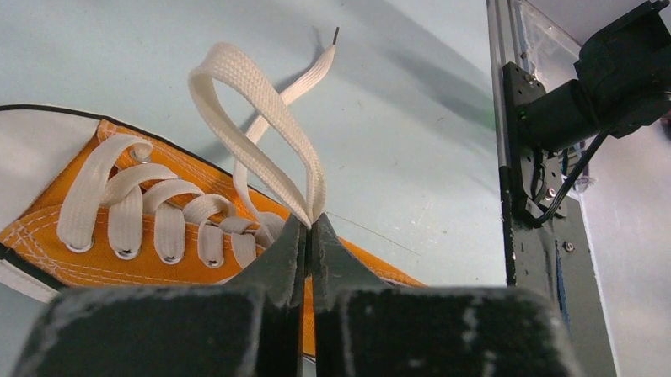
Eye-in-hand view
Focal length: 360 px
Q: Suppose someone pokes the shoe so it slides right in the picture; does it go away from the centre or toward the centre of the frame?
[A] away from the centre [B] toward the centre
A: [B]
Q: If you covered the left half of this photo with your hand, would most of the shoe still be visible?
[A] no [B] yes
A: [A]
